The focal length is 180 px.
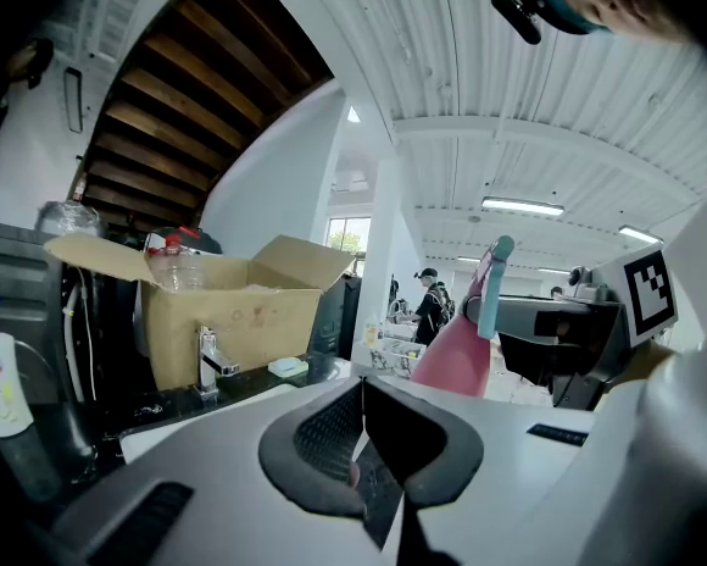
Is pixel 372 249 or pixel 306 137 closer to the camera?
pixel 306 137

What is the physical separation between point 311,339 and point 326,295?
13.03 inches

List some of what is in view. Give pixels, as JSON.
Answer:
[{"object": "pink bottle", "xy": [461, 350]}]

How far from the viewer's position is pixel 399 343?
4.480 feet

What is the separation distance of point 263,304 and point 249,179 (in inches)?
56.63

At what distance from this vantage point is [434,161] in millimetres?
1939

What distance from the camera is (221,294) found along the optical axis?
1.278 ft

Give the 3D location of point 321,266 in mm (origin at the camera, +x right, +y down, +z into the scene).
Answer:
(-148, -76, 832)

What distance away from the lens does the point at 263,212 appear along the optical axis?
1.198 m

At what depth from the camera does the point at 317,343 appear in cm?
126.5

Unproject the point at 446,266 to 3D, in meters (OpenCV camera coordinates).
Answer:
(2.527, -0.459, 4.650)

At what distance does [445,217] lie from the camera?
3006mm

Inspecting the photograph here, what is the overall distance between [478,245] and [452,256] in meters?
0.733

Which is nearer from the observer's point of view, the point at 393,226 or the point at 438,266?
the point at 393,226

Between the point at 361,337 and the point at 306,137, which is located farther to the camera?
the point at 361,337

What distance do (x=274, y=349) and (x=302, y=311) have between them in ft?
0.535

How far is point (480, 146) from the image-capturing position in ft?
4.827

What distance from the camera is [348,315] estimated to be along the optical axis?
71.64 inches
